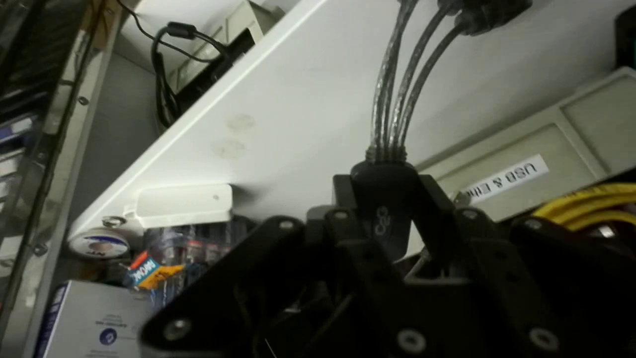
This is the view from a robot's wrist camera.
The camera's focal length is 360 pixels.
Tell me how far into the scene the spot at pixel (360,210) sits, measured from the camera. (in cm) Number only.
16.0
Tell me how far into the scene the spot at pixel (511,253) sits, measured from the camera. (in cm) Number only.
9.9
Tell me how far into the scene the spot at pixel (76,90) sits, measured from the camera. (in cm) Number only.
39.4
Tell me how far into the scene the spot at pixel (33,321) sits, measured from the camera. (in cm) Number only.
27.7
